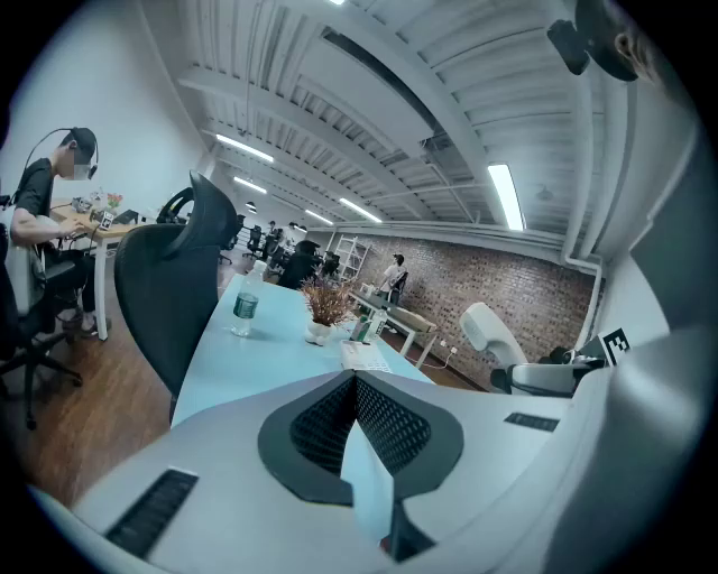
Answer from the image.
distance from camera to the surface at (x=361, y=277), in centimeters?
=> About 562.8 centimeters.
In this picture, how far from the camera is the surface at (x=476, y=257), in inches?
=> About 125.0 inches.
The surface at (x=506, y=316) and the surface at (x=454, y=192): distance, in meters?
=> About 2.400 meters.
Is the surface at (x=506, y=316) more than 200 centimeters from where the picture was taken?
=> Yep.
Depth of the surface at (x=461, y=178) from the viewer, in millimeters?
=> About 2202 millimeters.
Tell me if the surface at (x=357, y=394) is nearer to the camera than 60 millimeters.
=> Nope.
